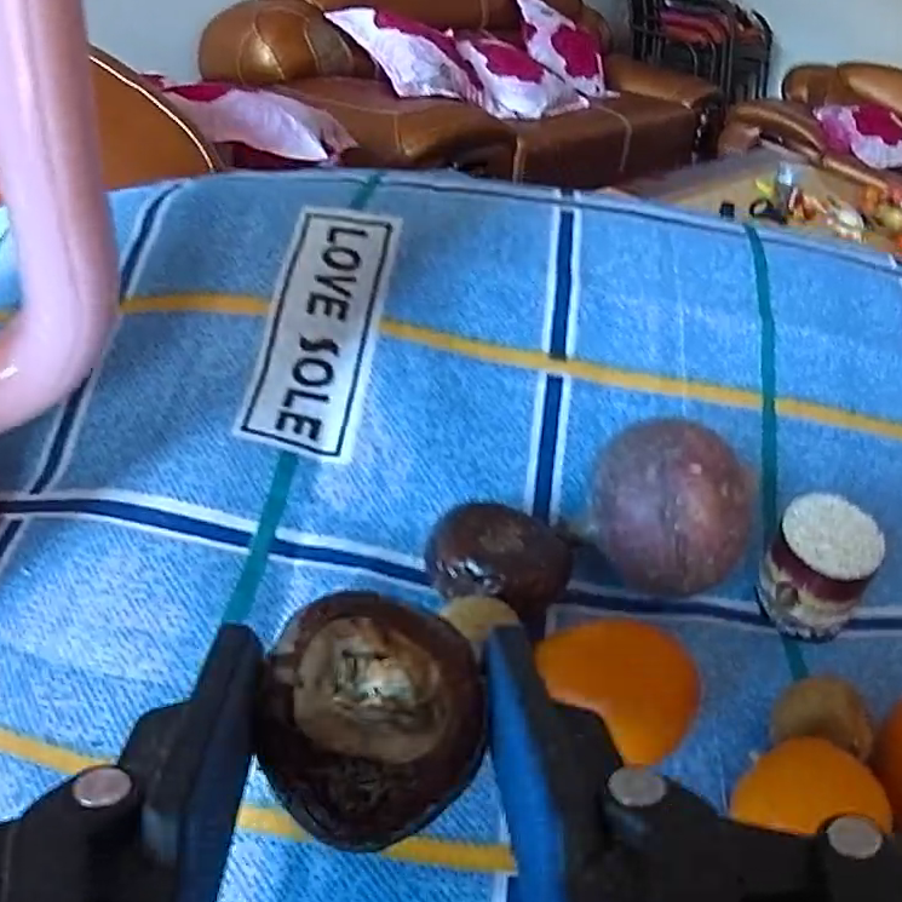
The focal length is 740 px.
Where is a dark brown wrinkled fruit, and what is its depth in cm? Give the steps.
Position in the image: (374, 694)
Endpoints: (263, 682), (476, 767)
Apparent size = √((476 − 263)² + (767 − 682)²) = 229 px
Actual size ≈ 3.5 cm
Distance from the camera = focal length × actual size ÷ apparent size = 740 × 3.5 ÷ 229 = 11.3 cm
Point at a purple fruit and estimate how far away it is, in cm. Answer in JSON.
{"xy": [670, 487], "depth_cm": 17.6}
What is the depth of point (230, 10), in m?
2.041
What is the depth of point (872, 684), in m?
0.173
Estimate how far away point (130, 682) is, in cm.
16.7
